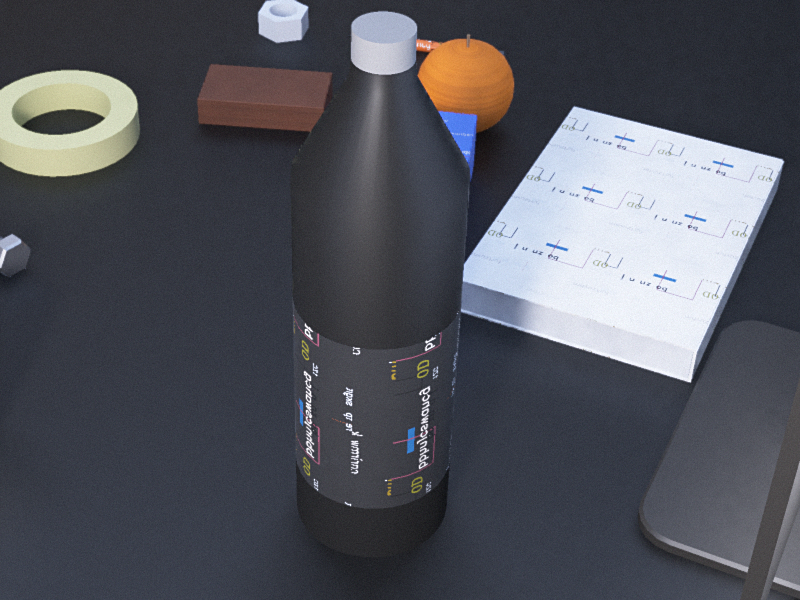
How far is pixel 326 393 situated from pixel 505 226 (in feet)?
1.021

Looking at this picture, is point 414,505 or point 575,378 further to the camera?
point 575,378

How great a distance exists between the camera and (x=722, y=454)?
895 millimetres

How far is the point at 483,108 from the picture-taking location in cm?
114.2

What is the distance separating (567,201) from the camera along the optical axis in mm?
1066

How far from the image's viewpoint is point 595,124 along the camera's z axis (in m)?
1.148

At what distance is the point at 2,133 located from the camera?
111.9 cm

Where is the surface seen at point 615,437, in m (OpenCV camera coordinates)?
(0.133, 0.085, 0.918)

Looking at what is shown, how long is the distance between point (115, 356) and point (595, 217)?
0.349 m

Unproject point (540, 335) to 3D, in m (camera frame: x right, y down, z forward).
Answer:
(0.094, 0.024, 0.990)

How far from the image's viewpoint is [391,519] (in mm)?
818

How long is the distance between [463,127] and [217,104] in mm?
204

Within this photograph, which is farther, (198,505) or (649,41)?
(649,41)

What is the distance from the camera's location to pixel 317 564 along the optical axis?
83.1 cm

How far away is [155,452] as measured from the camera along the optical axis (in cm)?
89.5

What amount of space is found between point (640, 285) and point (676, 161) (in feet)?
0.519
